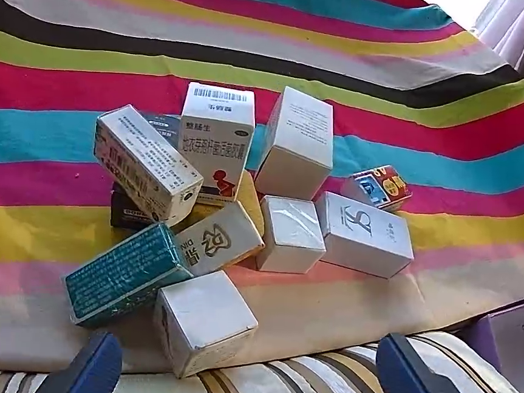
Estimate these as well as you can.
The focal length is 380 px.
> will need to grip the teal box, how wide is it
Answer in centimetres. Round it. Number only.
3
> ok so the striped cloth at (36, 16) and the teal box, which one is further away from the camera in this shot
striped cloth
